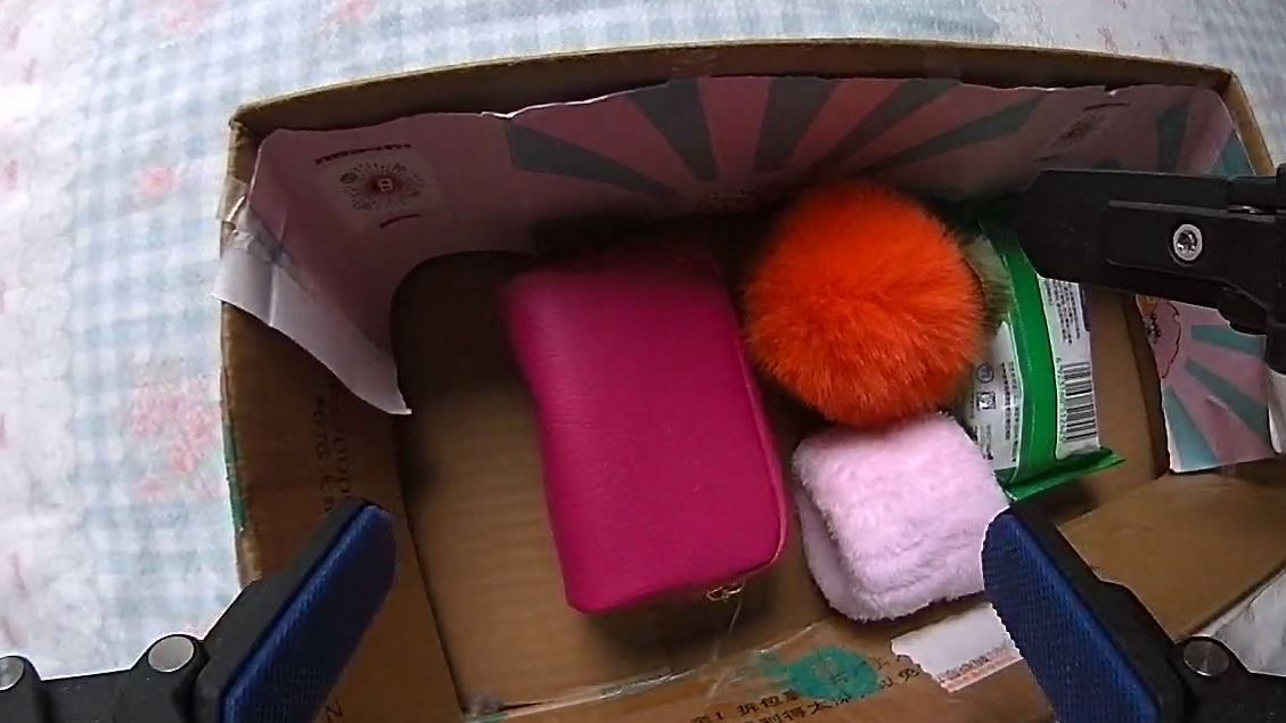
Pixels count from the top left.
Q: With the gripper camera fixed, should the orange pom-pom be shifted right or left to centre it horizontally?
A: left
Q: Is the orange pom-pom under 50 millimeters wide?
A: no
